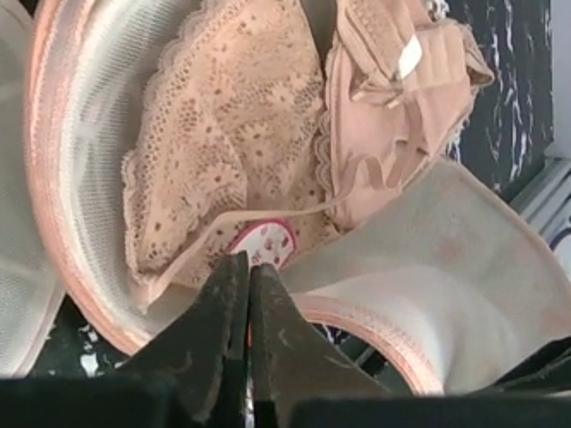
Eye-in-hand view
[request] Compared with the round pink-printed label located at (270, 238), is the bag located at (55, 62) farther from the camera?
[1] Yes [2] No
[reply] [2] No
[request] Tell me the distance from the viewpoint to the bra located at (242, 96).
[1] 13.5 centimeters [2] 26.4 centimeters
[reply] [2] 26.4 centimeters
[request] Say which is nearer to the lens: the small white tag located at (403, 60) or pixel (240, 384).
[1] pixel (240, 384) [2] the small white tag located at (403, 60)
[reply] [1] pixel (240, 384)
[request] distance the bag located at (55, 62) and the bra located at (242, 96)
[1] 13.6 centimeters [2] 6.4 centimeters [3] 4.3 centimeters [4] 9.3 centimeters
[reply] [4] 9.3 centimeters
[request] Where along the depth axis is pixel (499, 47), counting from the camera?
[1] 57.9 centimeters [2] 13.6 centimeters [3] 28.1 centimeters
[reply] [1] 57.9 centimeters
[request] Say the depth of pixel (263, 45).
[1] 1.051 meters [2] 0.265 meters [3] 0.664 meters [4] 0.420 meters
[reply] [2] 0.265 meters
